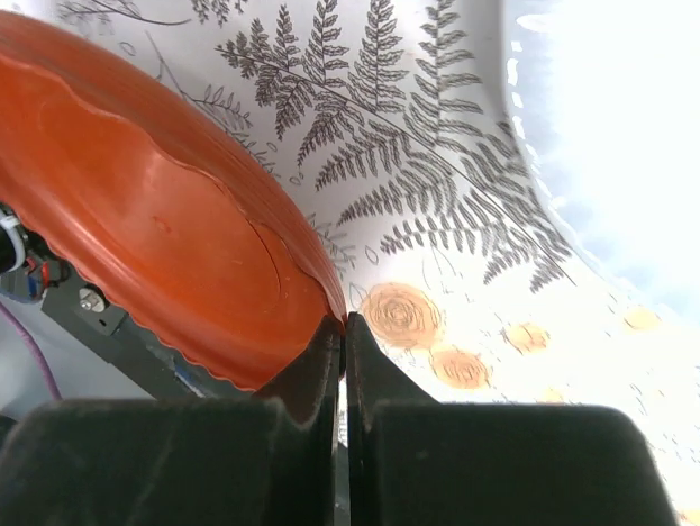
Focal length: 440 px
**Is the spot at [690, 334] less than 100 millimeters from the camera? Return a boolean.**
false

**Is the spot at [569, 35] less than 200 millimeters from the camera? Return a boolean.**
true

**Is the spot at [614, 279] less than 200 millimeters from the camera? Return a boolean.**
true

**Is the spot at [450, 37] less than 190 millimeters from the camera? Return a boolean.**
true

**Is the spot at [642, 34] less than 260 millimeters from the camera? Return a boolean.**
true

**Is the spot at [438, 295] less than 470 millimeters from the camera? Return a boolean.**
true

